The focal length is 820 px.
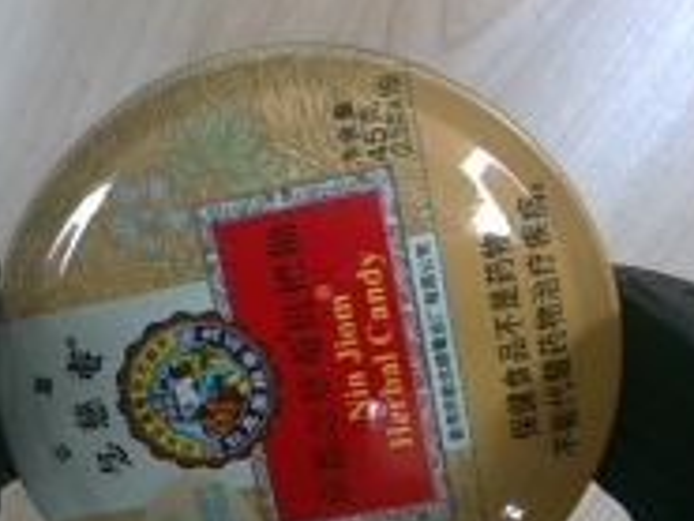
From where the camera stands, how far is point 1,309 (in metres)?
0.086

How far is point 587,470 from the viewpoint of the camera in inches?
3.75

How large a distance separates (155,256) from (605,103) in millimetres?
120

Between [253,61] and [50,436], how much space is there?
4.7cm

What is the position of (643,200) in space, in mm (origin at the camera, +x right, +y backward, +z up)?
(59, -178, 12)

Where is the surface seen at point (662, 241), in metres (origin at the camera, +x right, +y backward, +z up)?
(0.064, -0.179, 0.004)

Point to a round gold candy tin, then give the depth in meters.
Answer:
(309,346), 0.088 meters

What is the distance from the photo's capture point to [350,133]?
0.279 feet

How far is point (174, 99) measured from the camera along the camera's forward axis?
0.275 ft

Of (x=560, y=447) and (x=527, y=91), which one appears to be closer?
(x=560, y=447)

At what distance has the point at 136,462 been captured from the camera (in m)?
0.088

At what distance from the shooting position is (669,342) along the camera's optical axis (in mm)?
88

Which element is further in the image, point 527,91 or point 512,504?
point 527,91

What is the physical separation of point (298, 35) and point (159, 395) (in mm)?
103

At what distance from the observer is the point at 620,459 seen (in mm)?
96

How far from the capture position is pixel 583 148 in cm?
17.6
